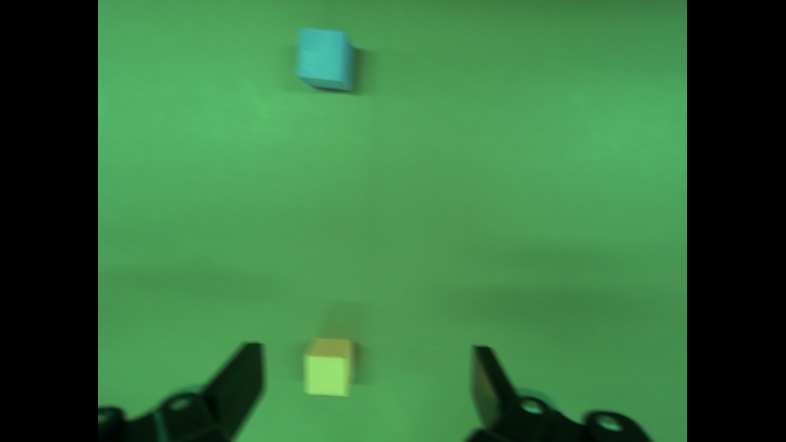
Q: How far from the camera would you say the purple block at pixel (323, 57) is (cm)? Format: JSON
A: {"value_cm": 45.2}
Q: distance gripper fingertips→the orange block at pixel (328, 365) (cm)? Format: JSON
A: {"value_cm": 40.9}
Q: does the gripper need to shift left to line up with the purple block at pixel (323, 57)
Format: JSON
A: {"value": true}
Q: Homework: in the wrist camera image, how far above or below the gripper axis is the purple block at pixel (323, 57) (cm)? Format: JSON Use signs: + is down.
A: {"down_cm": -23.5}
